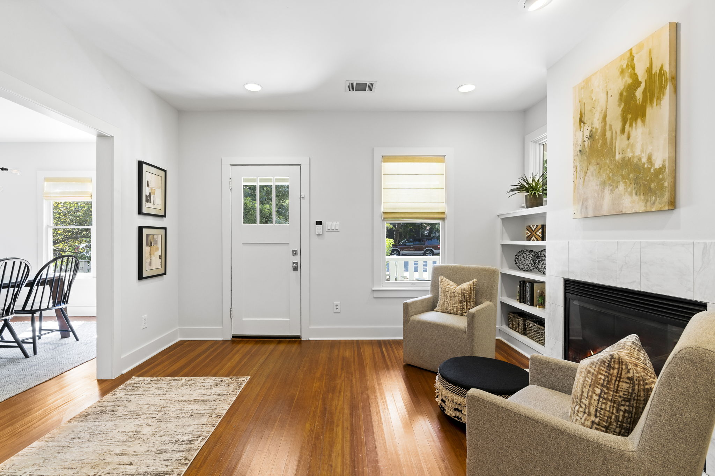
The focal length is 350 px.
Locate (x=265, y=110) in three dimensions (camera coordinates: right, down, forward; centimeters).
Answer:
(-106, -146, 399)

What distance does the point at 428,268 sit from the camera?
161 inches

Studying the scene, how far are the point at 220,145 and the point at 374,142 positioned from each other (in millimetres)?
1777

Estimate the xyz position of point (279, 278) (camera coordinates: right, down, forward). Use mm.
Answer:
(-901, 464, 4012)

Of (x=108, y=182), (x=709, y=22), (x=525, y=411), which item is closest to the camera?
(x=525, y=411)

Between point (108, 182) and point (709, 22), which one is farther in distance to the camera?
point (108, 182)

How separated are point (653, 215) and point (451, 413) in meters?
1.62

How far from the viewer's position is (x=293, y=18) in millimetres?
2307

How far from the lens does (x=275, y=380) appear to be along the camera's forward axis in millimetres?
2816

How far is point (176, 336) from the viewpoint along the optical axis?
398 cm

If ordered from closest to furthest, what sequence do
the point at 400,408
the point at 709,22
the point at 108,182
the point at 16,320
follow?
1. the point at 709,22
2. the point at 400,408
3. the point at 108,182
4. the point at 16,320

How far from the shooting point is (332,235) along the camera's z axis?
4004mm

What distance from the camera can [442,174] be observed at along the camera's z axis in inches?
159

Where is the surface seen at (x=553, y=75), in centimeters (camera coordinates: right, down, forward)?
(164, -136, 290)

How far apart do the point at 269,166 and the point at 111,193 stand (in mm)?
1607

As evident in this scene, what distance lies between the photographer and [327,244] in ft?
13.1

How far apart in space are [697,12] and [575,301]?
1.80m

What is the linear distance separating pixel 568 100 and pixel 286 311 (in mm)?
3383

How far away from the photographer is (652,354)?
6.37ft

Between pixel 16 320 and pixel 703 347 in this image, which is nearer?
pixel 703 347

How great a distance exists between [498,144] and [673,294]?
264cm

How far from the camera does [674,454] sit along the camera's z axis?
0.92m

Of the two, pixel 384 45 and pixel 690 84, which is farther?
pixel 384 45
